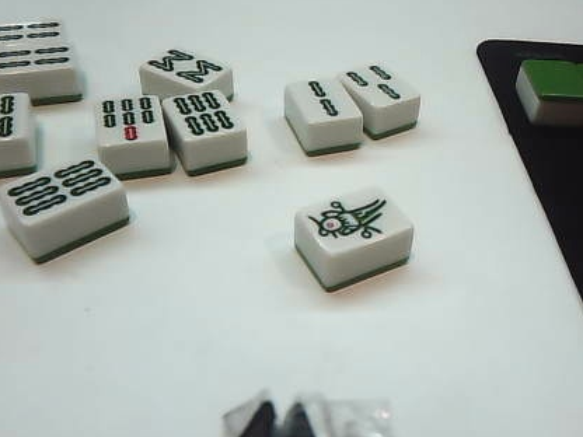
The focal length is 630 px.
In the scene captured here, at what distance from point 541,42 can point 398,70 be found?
0.120m

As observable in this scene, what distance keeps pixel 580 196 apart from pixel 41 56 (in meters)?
0.305

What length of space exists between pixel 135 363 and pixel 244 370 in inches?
1.58

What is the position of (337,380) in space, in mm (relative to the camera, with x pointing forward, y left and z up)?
(239, -17, -59)

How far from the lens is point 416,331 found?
0.838 ft

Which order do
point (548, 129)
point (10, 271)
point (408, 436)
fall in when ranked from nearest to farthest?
point (408, 436) < point (10, 271) < point (548, 129)

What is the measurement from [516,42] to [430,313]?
0.269 metres

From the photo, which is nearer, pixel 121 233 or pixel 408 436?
pixel 408 436

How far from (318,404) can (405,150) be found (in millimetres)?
164

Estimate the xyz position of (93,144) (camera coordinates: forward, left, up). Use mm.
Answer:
(345, 104, 39)

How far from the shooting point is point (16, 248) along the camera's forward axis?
28.7cm

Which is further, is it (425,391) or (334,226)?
(334,226)

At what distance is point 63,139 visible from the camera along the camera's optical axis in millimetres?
349

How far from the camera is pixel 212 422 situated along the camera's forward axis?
22.7 centimetres

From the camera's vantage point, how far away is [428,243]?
11.53 inches

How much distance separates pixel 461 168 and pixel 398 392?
0.145m

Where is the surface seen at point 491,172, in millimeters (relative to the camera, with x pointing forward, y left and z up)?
(333, -107, 24)

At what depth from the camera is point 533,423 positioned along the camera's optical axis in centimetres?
22.6

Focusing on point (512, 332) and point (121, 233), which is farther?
point (121, 233)

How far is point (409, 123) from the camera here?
36.1 centimetres

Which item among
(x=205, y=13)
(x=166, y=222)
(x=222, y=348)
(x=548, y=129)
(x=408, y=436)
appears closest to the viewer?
(x=408, y=436)

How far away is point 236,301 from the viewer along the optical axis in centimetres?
26.6

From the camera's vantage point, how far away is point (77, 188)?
28.3 cm
